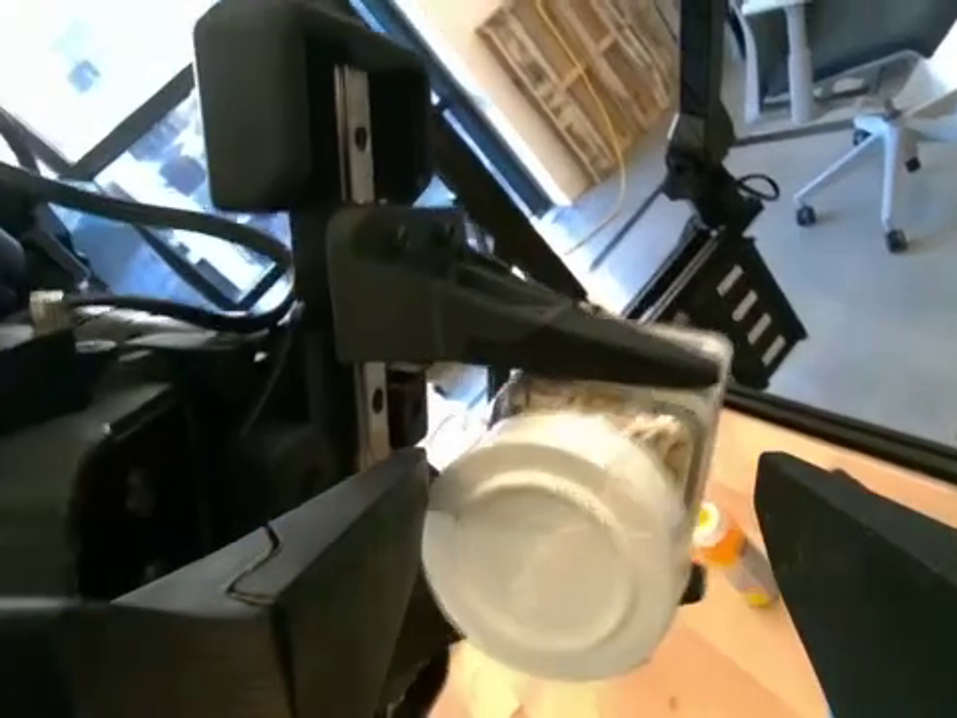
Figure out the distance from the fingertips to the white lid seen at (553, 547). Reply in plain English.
The white lid seen at (553, 547) lies roughly 0.5 inches from the fingertips.
